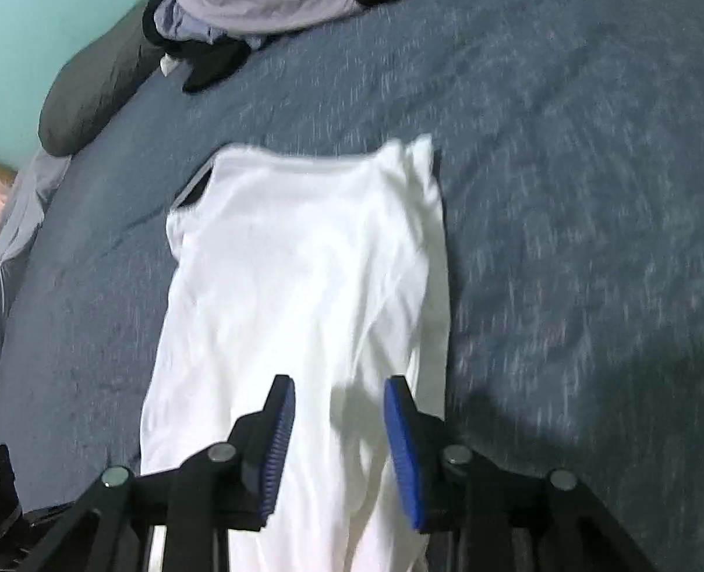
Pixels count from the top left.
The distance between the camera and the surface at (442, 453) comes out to 7.7 centimeters.
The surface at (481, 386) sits 15.1 centimeters from the camera.
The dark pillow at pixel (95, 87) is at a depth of 72.1 centimeters.
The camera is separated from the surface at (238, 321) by 20.7 centimeters.
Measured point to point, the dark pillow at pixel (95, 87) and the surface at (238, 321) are 103.5 centimeters apart.
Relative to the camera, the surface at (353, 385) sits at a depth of 14.8 centimeters.
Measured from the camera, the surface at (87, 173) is 72.3 centimeters away.
